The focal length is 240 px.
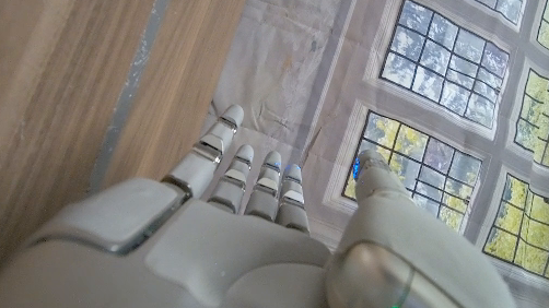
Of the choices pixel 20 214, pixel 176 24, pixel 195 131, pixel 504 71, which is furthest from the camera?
pixel 504 71

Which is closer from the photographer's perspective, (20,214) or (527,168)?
(20,214)

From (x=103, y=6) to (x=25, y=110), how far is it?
2.77 inches

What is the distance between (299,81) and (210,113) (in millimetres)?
178

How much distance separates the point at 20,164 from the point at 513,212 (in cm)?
75.3

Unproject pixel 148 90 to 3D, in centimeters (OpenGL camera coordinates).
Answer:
(-11.6, 5.4, -22.4)

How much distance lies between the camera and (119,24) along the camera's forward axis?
0.536ft

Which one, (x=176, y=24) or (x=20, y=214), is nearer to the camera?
(x=20, y=214)

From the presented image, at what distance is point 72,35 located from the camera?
0.131m

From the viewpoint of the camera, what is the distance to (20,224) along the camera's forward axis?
0.134m

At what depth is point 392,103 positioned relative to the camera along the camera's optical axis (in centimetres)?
47.8

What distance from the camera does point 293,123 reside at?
0.462 m

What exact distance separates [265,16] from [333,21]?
134 millimetres

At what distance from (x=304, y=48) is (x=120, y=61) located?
369 mm

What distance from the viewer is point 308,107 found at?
0.466m

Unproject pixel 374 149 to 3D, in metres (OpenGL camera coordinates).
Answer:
(0.192, 0.008, -0.468)

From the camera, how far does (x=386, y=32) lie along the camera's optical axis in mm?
488

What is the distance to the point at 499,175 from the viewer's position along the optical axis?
0.509 metres

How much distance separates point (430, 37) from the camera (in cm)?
49.7

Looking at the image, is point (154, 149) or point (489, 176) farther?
point (489, 176)

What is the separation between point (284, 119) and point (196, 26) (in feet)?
0.728

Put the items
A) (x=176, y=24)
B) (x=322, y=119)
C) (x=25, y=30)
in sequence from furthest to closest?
(x=322, y=119), (x=176, y=24), (x=25, y=30)

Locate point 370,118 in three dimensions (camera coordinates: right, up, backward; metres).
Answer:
(0.185, 0.063, -0.471)
